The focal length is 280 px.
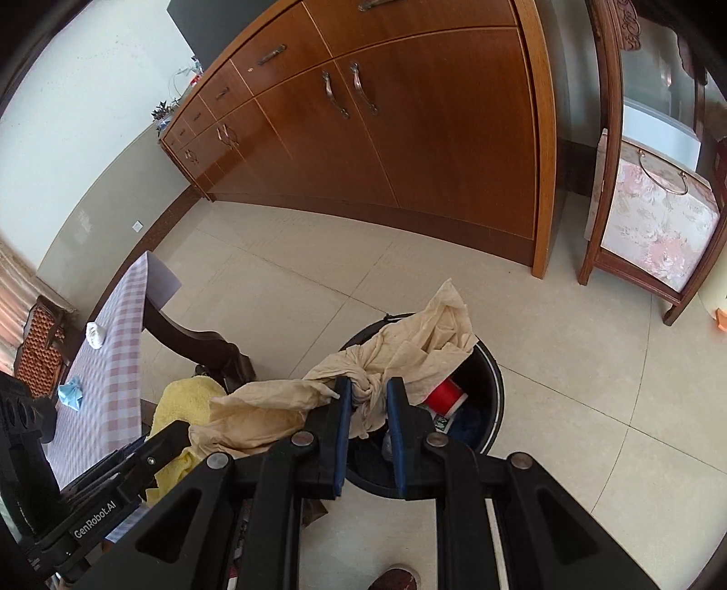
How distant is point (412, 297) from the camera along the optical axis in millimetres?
700

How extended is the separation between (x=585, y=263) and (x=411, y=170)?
0.461 meters

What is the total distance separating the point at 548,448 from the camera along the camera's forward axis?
39.9cm

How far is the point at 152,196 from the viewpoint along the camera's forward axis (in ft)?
6.134

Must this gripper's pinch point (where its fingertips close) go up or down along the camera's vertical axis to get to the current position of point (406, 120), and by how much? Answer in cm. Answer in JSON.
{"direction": "up", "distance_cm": 42.9}

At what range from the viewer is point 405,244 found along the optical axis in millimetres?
810

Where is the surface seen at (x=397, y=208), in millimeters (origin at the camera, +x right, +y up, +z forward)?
(89, 298, 760)

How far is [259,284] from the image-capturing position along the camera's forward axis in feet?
3.225

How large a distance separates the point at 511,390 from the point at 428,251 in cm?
44.2

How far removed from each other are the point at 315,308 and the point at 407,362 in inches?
27.69

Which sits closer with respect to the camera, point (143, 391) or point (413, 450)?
point (413, 450)

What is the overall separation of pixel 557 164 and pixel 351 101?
0.448 m

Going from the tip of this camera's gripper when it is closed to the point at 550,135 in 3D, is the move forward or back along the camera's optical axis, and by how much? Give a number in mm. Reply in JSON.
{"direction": "forward", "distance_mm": 174}

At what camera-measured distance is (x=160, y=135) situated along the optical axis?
5.222 feet

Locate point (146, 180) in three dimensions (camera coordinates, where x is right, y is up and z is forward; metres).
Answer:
(-2.012, 1.208, 1.749)

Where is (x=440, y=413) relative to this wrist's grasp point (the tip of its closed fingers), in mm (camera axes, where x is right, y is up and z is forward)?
(118, -125, 285)

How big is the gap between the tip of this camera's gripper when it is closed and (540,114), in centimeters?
46.3

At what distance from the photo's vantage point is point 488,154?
16.83 inches

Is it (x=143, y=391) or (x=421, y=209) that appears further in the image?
(x=143, y=391)

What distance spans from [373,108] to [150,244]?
2622 mm

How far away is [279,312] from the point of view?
0.856 meters

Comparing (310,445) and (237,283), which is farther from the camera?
(237,283)

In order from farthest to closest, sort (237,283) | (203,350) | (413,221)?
(237,283) → (413,221) → (203,350)

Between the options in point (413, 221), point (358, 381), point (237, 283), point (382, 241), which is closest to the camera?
point (358, 381)

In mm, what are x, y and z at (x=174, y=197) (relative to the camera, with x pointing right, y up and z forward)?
(-1840, 1103, 2049)

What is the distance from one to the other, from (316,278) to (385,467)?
63.2cm

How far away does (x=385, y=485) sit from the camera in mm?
284
